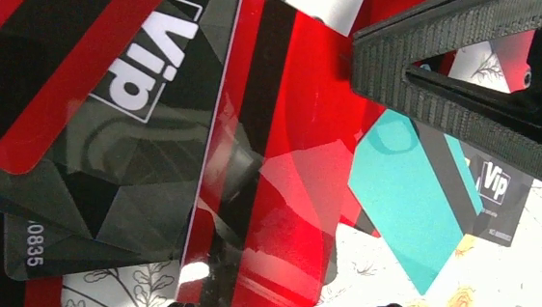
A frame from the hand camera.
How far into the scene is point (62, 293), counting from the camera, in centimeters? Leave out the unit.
9.2
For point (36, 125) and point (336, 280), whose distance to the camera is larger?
point (336, 280)
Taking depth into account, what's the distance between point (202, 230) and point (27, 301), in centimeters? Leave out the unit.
4.1
